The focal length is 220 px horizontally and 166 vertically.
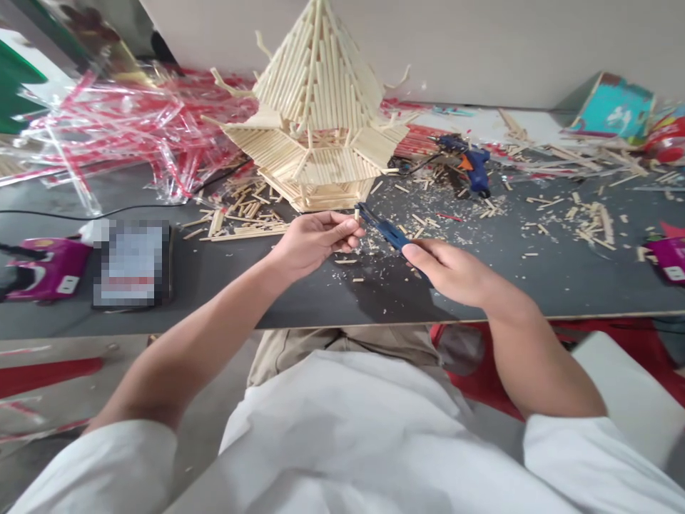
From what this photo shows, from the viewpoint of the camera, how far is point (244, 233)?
1.136 ft

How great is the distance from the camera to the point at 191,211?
0.362 meters

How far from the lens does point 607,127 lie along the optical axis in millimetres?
473

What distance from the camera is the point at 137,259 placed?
1.079 feet

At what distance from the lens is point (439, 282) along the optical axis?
0.222 m

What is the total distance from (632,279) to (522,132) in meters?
0.434

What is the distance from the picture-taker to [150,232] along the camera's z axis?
0.327 metres

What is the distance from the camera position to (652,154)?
46.4cm

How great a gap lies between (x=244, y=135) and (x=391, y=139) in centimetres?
18.9

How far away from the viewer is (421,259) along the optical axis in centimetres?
23.5

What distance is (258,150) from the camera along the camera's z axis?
28.0cm

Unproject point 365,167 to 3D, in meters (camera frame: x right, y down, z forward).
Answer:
(0.029, -0.147, 0.277)

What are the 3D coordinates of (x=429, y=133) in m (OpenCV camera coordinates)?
(0.163, -0.303, 0.410)

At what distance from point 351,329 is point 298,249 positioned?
9.69 inches

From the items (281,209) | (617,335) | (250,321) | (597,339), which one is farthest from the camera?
(617,335)

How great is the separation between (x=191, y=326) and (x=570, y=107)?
91.9cm

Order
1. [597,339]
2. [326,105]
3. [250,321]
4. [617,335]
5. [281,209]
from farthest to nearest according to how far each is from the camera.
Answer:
[617,335] > [597,339] > [281,209] > [250,321] > [326,105]

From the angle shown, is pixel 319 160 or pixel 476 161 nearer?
pixel 319 160

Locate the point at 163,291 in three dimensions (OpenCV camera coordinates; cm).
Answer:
(-21.8, 5.6, 28.1)

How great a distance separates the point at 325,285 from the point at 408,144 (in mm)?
368

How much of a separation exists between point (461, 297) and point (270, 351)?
0.348m

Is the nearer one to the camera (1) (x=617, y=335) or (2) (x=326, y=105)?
(2) (x=326, y=105)

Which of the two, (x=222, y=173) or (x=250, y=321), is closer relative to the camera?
(x=250, y=321)
